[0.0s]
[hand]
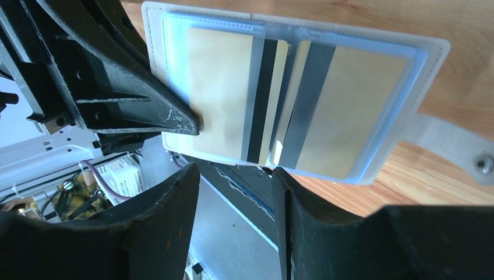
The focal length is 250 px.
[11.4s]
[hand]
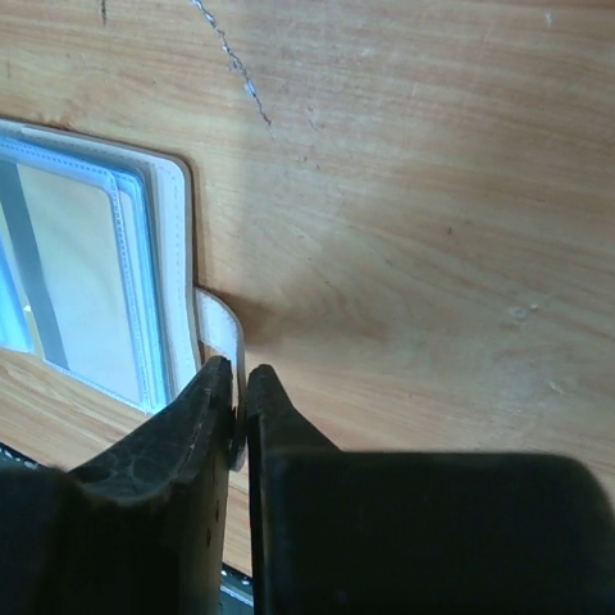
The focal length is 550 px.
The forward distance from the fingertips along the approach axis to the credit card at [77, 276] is 3.8cm.
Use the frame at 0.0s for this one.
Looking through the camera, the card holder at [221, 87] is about 14.6cm away.
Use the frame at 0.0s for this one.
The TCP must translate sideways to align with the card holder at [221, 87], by 0.8cm left.
